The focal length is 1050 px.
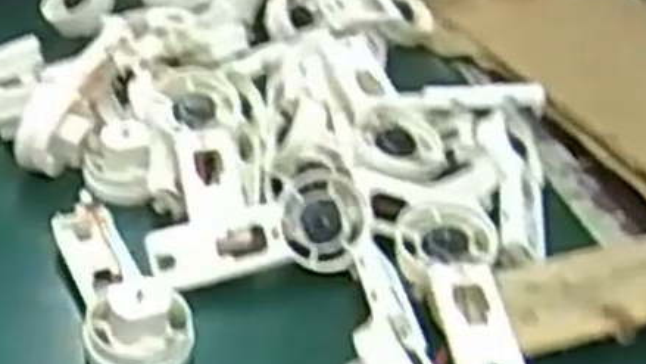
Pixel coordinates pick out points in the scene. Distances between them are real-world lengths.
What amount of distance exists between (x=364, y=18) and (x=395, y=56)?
6.2cm

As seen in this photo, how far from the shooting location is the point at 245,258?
0.42 m

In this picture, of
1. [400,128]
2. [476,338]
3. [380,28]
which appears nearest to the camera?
[476,338]

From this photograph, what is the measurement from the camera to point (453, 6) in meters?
0.66

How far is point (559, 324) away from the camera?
1.307 feet

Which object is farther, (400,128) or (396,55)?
(396,55)

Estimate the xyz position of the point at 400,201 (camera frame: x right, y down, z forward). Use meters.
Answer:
(0.032, 0.008, 0.442)

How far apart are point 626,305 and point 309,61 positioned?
19.6cm

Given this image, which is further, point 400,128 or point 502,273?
point 400,128

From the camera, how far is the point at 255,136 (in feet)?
1.63

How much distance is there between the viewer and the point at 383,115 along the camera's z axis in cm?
47.5

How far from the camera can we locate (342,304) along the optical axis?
426 mm

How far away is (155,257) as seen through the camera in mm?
410

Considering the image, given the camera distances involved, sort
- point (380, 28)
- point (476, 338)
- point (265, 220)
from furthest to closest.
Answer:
point (380, 28), point (265, 220), point (476, 338)

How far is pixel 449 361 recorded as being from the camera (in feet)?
1.25

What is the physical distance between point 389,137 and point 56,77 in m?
0.16

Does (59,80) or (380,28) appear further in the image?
(380,28)

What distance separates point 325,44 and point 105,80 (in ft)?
0.36

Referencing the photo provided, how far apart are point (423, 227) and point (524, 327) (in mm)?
57

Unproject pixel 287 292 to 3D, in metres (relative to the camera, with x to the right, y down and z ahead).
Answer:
(-0.014, 0.045, 0.427)

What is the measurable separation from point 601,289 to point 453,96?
12.8 centimetres

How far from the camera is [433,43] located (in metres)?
0.61

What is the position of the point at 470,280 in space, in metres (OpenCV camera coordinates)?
(0.055, 0.037, 0.400)
